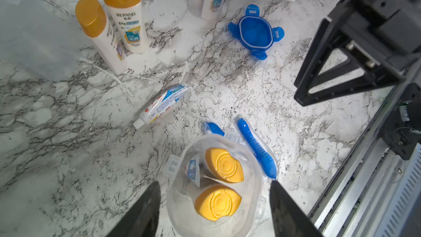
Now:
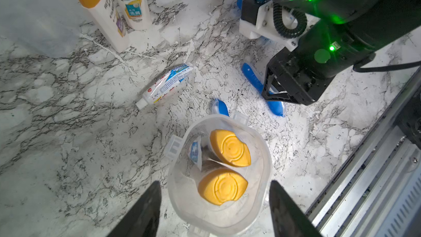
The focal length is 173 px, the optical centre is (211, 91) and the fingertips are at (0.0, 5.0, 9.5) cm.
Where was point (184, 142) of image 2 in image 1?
[181, 160]
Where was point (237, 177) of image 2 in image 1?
[231, 193]
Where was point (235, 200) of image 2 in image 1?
[230, 215]
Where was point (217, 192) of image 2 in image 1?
[213, 208]
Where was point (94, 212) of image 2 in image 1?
[89, 235]
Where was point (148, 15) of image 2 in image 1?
[145, 39]
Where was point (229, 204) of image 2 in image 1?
[224, 220]
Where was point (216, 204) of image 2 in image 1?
[212, 220]
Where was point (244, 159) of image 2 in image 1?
[238, 175]
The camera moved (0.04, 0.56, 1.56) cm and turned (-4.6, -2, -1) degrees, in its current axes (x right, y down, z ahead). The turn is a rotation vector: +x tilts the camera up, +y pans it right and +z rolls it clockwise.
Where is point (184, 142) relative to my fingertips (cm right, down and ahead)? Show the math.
Match in image 1: (181, 160)
Lens distortion: small
Corrected for the turn = (181, 160) rotated by (4.6, 2, 1) degrees = (187, 144)
Disparity in x = 187 - 184 = 3 px, too small to triangulate
Depth by eye: about 13.0 cm
Right of the camera: about -2.1 cm
Down from the camera: about 3.6 cm
Offset = (right, down, depth) - fingertips = (-2.1, 3.6, 13.0) - (0.0, 5.0, 9.5) = (-2.1, -1.4, 3.5) cm
Between the fingers? no
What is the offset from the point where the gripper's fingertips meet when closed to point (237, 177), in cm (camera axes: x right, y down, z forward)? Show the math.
Match in image 1: (231, 193)
Lens distortion: small
Corrected for the turn = (231, 193) rotated by (4.6, 2, 1) degrees = (235, 176)
Disparity in x = 235 - 237 = -2 px, too small to triangulate
Depth by eye: about 14.1 cm
Right of the camera: about 2.1 cm
Down from the camera: about 6.6 cm
Offset = (right, down, depth) - fingertips = (2.1, 6.6, 14.1) - (0.0, 5.0, 9.5) = (2.1, 1.6, 4.6) cm
Between the fingers? no
